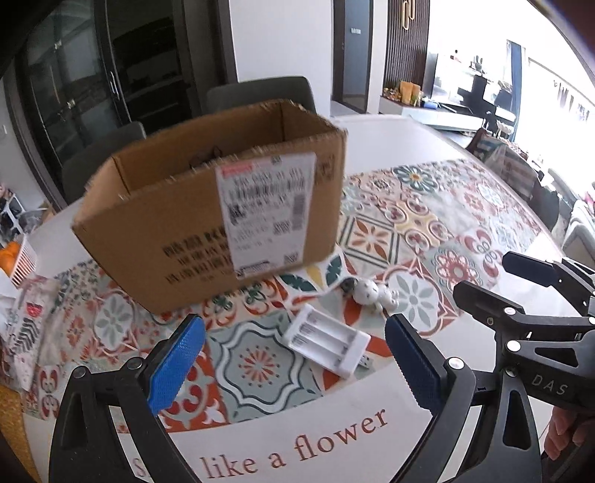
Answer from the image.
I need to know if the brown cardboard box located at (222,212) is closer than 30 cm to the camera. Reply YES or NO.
YES

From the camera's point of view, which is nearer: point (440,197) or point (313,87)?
point (440,197)

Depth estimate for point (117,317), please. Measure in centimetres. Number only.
23.0

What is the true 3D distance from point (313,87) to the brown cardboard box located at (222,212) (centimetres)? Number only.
149.5

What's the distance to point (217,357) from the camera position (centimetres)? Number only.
20.8

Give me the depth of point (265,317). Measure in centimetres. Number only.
23.6

